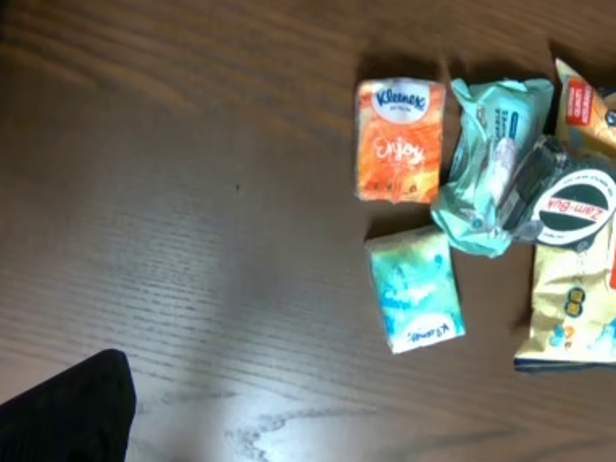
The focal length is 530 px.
1. how far ahead of the gripper tips is the orange packet @ <399, 100> along its axis
I need it in millimetres.
236
2. Should the jaws be shifted right to match up with the orange packet @ <399, 100>? (Y/N)
Y
3. Whether the teal packet @ <507, 105> is to the gripper's right. (Y/N)
Y
4. How far past the fingertips, in the pointing direction, is the teal packet @ <507, 105>, in millimetres?
247
